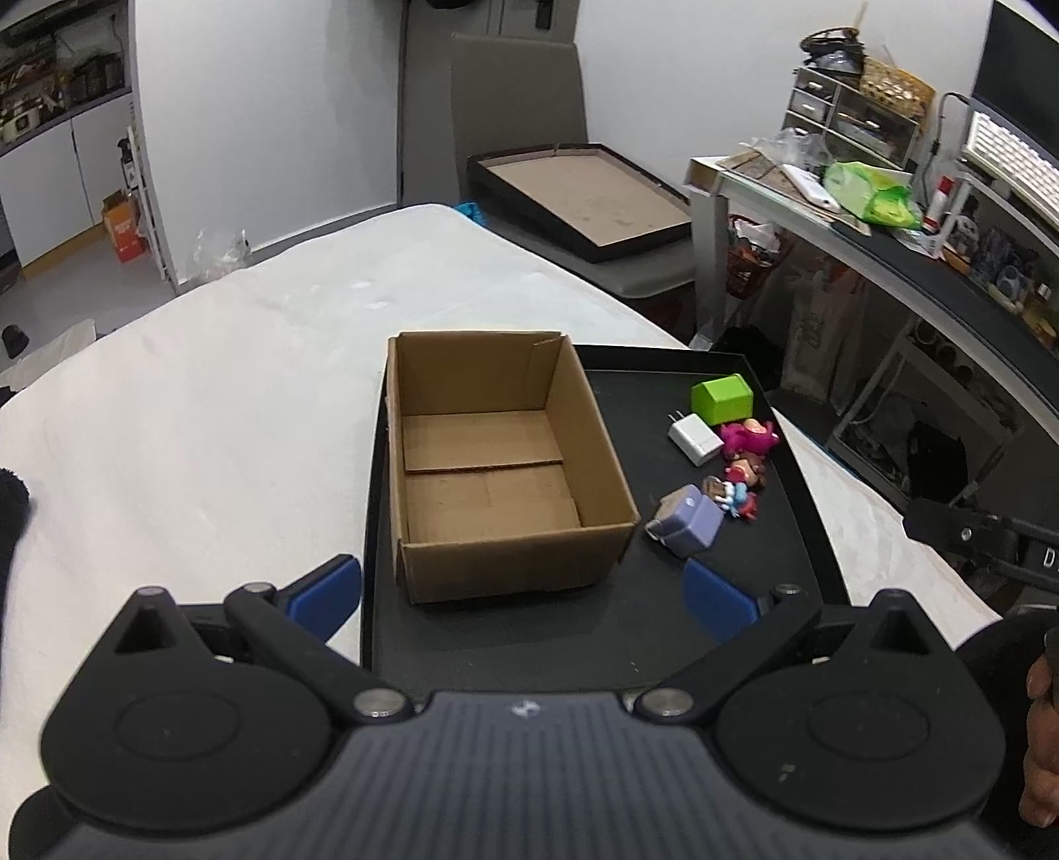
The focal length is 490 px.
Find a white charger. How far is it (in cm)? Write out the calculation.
Location: (693, 438)
Edges: (678, 420), (713, 458)
Size in pixels = sqrt((713 - 678)^2 + (458 - 420)^2) = 52 px
Real size: about 5.2 cm
Distance from the camera = focal length * real size / size in pixels = 490 * 5.2 / 52 = 49.0 cm
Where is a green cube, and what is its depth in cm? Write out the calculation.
Location: (723, 399)
Edges: (716, 379), (727, 423)
Size in pixels = sqrt((727 - 716)^2 + (423 - 379)^2) = 45 px
Real size: about 4.6 cm
Distance from the camera = focal length * real size / size in pixels = 490 * 4.6 / 45 = 50.1 cm
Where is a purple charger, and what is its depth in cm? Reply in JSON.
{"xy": [685, 528], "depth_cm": 37.5}
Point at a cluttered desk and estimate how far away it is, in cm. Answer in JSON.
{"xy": [893, 218], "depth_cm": 44.0}
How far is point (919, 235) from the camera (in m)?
0.475
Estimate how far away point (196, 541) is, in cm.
35.2
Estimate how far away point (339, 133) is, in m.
1.355
